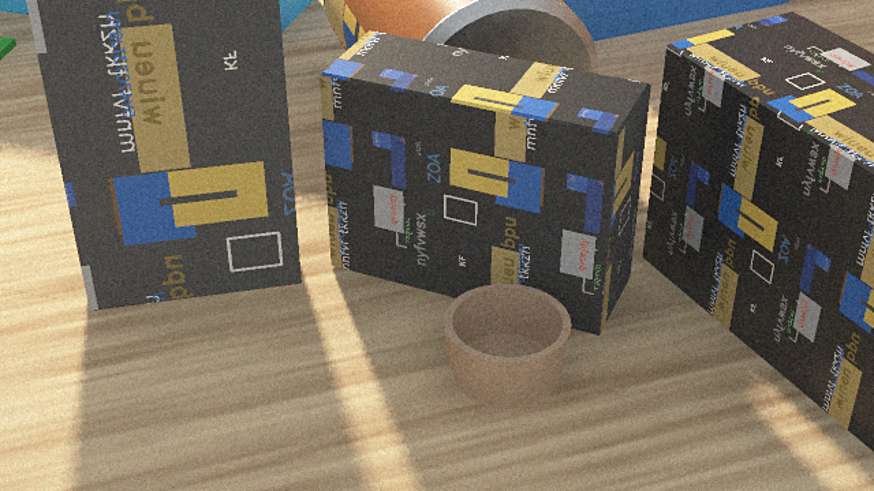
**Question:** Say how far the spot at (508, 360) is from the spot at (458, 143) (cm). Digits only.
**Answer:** 6.6

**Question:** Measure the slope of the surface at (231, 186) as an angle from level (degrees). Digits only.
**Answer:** 90

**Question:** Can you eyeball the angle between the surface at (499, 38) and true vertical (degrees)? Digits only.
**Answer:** 0

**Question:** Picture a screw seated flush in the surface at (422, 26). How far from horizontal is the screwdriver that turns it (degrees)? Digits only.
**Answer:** 45

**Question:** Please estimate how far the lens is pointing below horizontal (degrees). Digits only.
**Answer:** 35

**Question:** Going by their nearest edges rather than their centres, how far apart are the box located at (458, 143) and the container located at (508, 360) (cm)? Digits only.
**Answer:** 0.9

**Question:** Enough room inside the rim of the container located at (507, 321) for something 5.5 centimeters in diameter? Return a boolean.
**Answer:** False

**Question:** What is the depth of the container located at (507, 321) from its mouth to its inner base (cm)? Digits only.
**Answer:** 1.5

